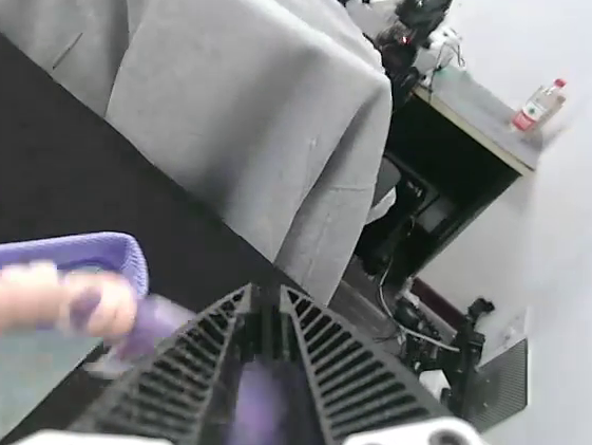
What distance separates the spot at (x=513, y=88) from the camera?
176.4 centimetres
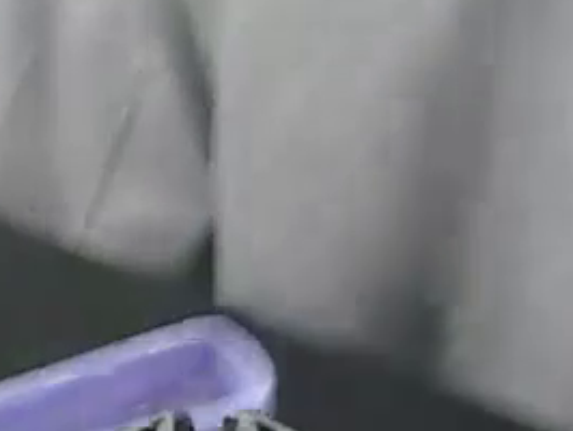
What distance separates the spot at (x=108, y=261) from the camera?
58.2 centimetres
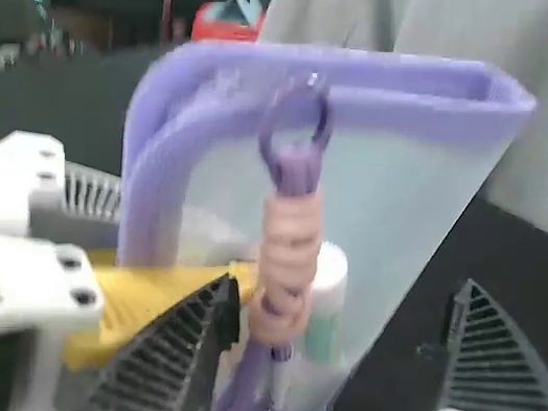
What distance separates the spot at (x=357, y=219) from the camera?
17.2 centimetres
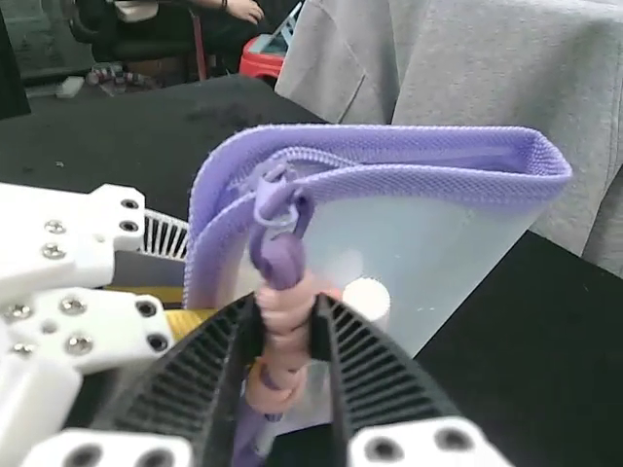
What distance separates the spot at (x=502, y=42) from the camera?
47.9 centimetres
